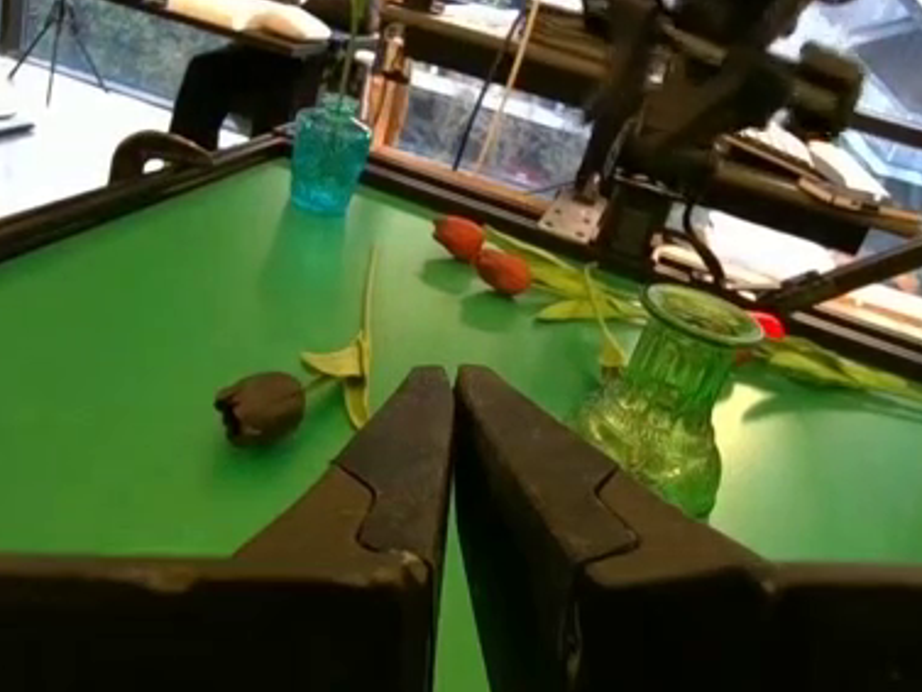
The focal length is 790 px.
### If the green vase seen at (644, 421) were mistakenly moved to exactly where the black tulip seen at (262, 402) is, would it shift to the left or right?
Left.

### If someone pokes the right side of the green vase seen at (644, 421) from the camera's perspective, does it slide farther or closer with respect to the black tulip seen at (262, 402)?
Closer.

